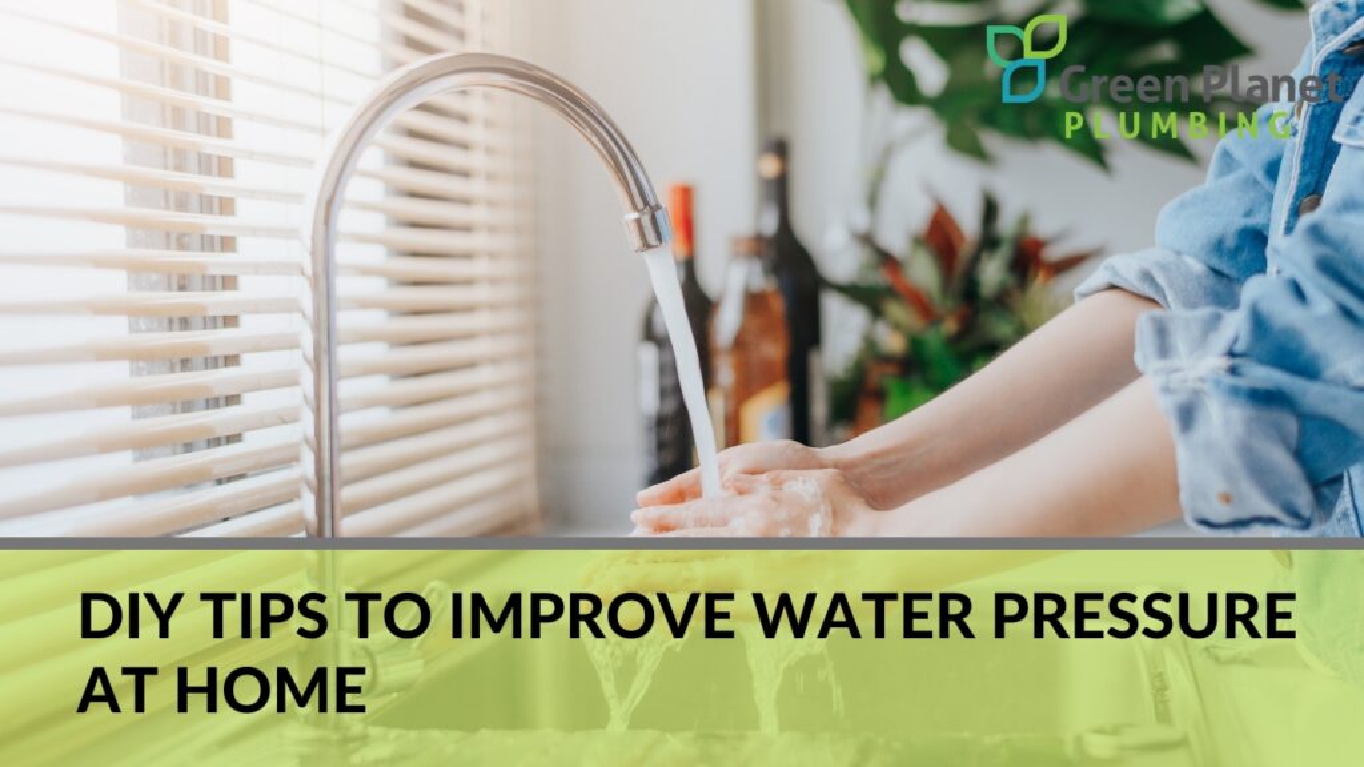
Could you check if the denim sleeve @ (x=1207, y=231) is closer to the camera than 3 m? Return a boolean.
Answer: true
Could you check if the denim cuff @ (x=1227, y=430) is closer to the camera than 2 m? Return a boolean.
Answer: true
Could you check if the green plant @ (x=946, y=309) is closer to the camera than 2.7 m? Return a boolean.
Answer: true
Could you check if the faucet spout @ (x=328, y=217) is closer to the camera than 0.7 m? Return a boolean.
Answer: false
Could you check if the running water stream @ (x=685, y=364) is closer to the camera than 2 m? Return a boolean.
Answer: true
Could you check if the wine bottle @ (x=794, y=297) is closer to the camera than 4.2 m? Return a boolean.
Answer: true
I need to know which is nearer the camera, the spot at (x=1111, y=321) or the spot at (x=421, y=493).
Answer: the spot at (x=1111, y=321)
